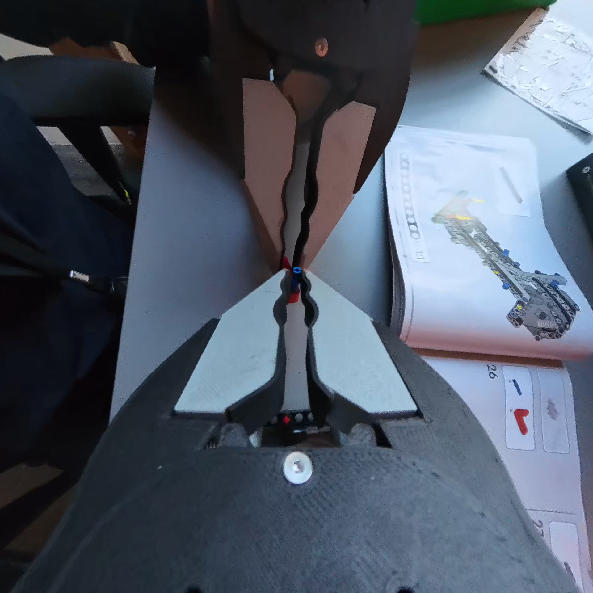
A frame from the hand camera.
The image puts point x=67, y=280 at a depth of 21.6 centimetres.
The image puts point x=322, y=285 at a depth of 11.8 centimetres.
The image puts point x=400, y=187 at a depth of 20.5 centimetres.
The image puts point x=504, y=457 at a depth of 16.5 centimetres.
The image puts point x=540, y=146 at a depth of 22.1 centimetres.
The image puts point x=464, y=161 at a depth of 21.5 centimetres.
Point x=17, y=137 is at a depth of 20.0 centimetres.
